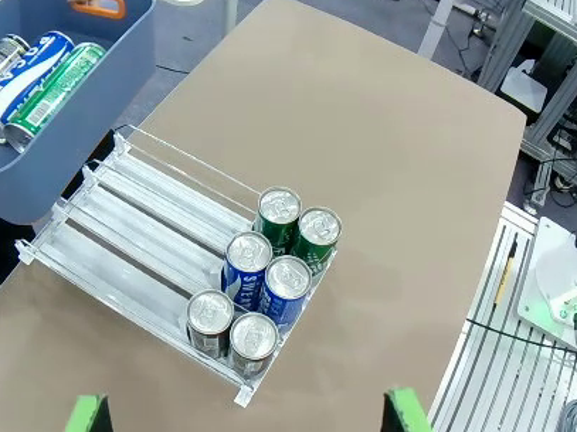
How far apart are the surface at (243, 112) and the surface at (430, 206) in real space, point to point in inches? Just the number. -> 13.5
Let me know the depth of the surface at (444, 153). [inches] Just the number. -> 34.1
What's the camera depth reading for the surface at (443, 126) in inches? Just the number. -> 35.5
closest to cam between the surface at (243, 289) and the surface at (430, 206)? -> surface at (243, 289)
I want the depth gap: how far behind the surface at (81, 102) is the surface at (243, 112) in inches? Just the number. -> 14.7
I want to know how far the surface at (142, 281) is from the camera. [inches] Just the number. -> 26.2
